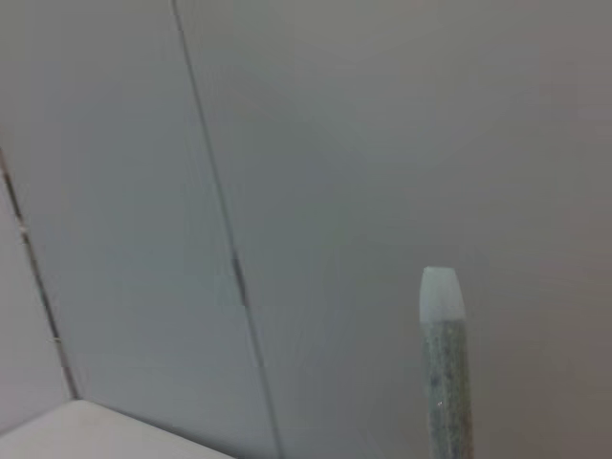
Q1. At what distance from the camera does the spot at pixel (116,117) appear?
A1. approximately 55.7 cm

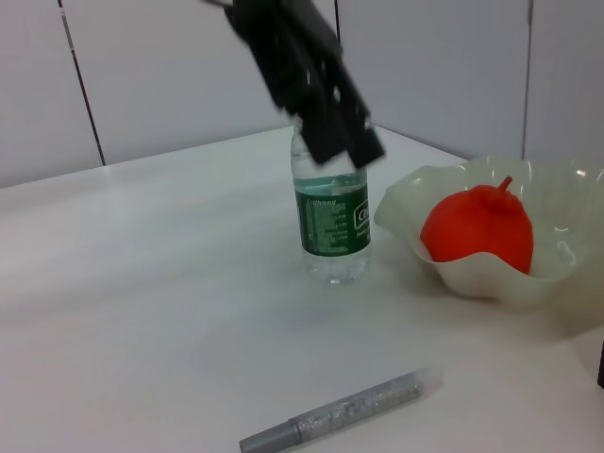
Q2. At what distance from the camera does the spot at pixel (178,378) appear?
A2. approximately 38.7 cm

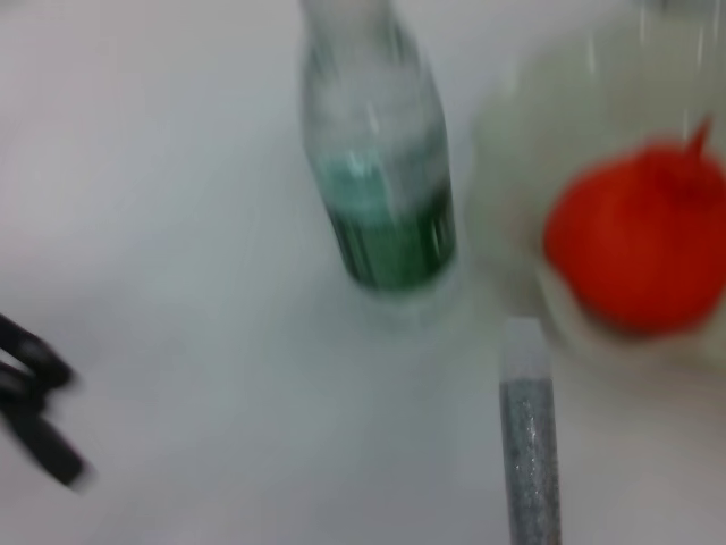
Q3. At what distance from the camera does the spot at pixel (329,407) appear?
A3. approximately 35.2 cm

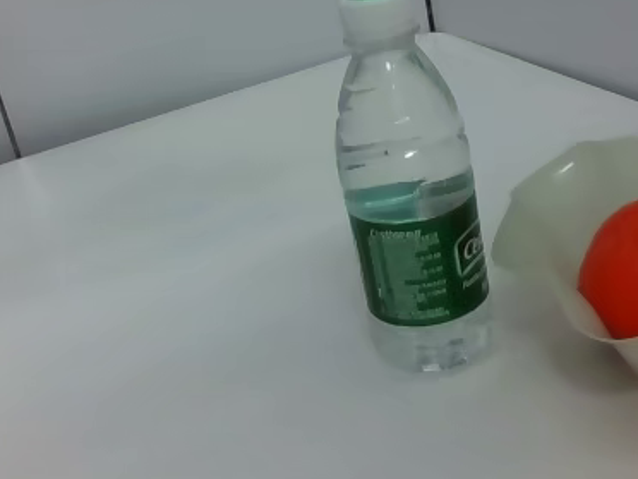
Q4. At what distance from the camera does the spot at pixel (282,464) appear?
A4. approximately 45.4 cm

